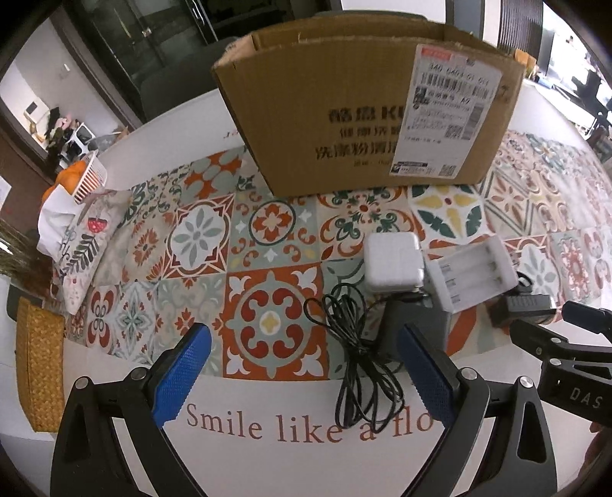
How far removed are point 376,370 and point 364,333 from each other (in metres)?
0.035

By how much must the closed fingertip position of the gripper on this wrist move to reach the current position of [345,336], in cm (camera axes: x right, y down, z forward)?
(2.8, 1.7, 2.1)

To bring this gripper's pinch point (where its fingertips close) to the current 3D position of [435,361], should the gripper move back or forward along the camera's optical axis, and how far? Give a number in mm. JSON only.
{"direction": "back", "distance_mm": 56}

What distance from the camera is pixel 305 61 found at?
104 mm

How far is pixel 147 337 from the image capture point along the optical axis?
0.703 feet

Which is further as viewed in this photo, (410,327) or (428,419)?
(428,419)

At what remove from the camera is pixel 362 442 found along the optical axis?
0.141m

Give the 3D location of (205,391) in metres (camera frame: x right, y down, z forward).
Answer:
(-0.091, 0.122, 0.180)

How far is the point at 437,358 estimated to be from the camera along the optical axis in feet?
0.250

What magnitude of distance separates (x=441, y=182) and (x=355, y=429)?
242 millimetres

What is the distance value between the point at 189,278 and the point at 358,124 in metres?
0.217

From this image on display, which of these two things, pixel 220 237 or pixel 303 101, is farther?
pixel 220 237

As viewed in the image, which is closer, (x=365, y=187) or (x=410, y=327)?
(x=410, y=327)

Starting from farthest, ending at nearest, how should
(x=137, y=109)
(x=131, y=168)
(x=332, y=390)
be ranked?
(x=137, y=109)
(x=131, y=168)
(x=332, y=390)

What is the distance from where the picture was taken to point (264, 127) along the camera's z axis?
0.500 ft

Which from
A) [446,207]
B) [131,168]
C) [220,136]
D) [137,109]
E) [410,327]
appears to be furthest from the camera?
[137,109]

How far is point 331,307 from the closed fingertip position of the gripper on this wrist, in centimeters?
6.4

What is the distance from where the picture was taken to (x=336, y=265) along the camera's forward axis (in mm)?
202

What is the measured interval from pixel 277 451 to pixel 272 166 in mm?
247

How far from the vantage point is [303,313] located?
19.3 centimetres

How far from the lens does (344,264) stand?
20.1 cm

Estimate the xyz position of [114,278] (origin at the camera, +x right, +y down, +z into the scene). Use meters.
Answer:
(-0.275, 0.027, 0.262)

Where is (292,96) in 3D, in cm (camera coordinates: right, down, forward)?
(-0.7, -10.8, 12.9)

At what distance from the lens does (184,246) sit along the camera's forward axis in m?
0.250

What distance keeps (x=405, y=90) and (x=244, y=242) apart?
0.198 meters

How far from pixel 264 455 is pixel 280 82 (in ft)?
0.929

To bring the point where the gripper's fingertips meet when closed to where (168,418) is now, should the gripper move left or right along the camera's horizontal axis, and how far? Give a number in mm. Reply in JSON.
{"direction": "left", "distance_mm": 49}
